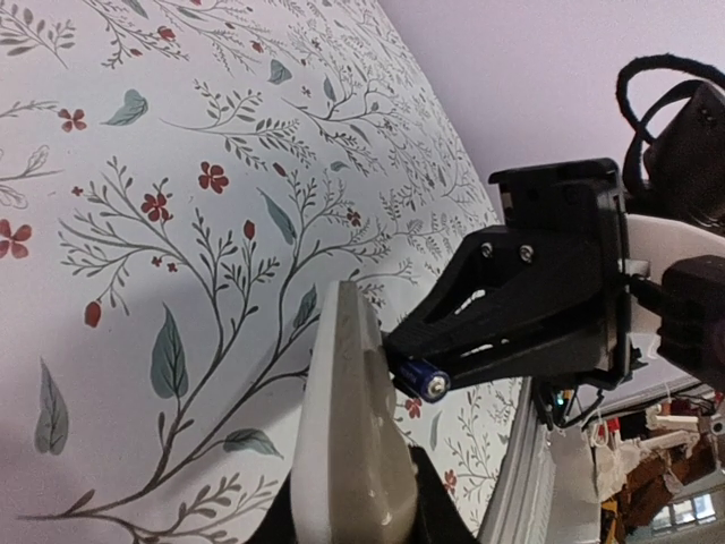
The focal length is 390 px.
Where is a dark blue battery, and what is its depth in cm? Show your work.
Pixel: (426, 380)
Edge pixels: (399, 362), (446, 394)
Span in the image = √((446 − 399)² + (394 − 362)²) = 57 px
Physical span ≈ 1.7 cm
Distance = focal length × physical span / span in the image = 390 × 1.7 / 57 = 11.6 cm
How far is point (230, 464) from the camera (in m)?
0.119
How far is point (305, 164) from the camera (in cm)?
22.5
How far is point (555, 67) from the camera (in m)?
0.558
